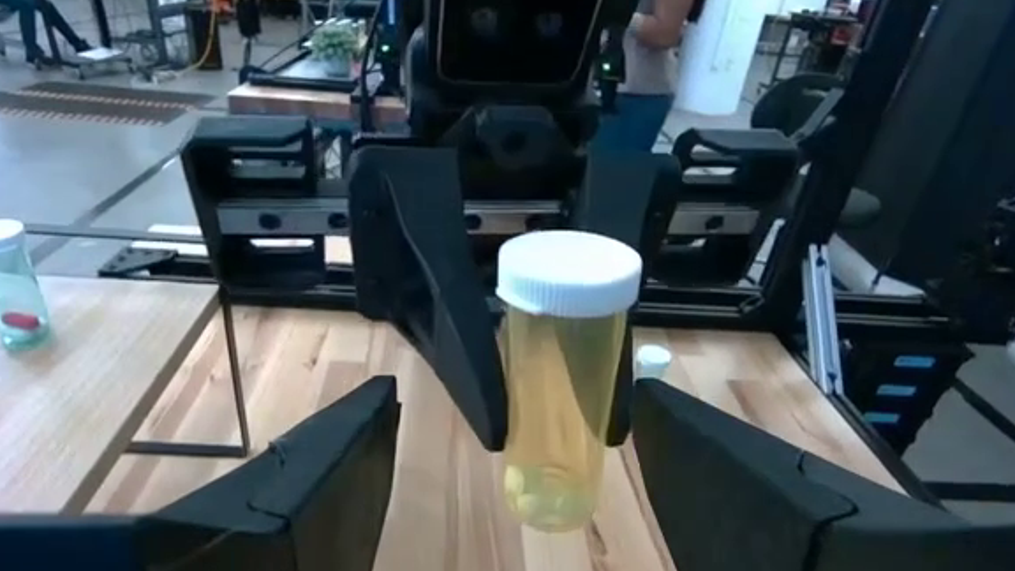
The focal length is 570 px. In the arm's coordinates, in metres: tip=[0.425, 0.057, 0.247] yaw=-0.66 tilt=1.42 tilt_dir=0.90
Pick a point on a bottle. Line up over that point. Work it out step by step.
Bottle: pixel (563, 388)
Spot straight below the gripper: (526, 405)
Error right in the picture ≈ 0.007 m
Error up in the picture ≈ 0.002 m
Picture right, in the arm's axes = (cos(yaw), sin(yaw)) = (cos(-0.66), sin(-0.66)) = (0.790, -0.613)
Picture up, in the arm's axes = (-sin(yaw), cos(yaw)) = (0.613, 0.790)
Move = error right · picture right + error up · picture up = 0.007 · (0.790, -0.613) + 0.002 · (0.613, 0.790) = (0.007, -0.003) m
New position = tip + move = (0.425, 0.057) + (0.007, -0.003) = (0.432, 0.054) m
Distance to move = √(0.007² + (-0.003)²) = 0.008 m
Lined up before moving (within 0.02 m)? 0.008 < 0.02, so yes
